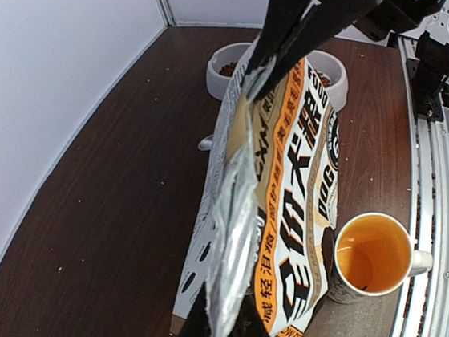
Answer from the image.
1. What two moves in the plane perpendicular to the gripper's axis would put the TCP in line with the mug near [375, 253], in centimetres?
19.9 centimetres right, then 15.6 centimetres down
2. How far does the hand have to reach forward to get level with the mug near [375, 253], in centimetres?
15.6 centimetres
